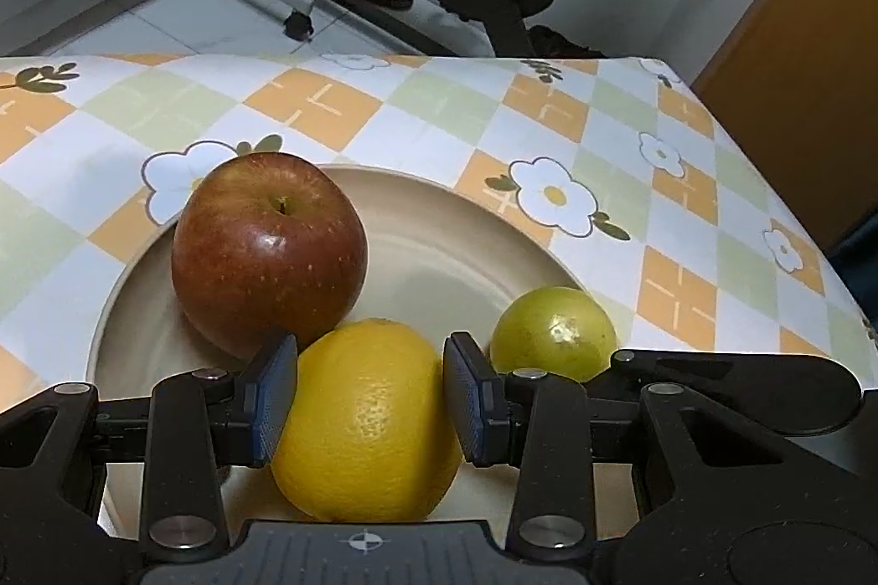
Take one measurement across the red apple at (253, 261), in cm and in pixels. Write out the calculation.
Real size ≈ 6.2 cm
Edges: (182, 307), (348, 201)
Size in pixels = sqrt((348 - 182)^2 + (307 - 201)^2) = 197 px
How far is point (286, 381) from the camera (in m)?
0.133
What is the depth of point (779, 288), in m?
0.345
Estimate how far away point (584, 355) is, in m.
0.210
